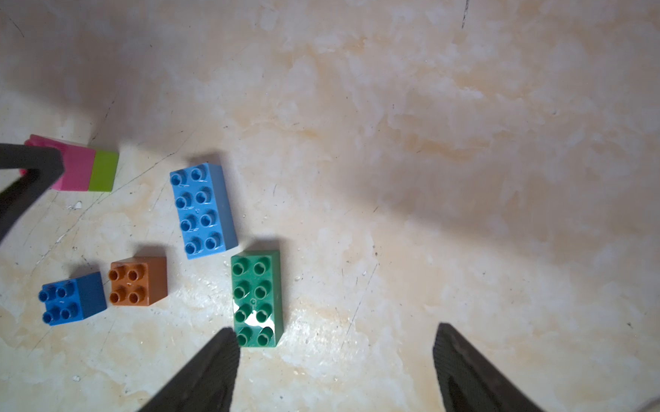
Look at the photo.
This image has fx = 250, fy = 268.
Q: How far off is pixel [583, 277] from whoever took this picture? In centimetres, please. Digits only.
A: 19
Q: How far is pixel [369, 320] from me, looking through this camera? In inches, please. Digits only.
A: 8
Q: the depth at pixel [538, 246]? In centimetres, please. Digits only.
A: 19
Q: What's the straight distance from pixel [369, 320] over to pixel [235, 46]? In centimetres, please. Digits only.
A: 23
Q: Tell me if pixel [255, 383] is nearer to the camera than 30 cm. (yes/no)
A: yes
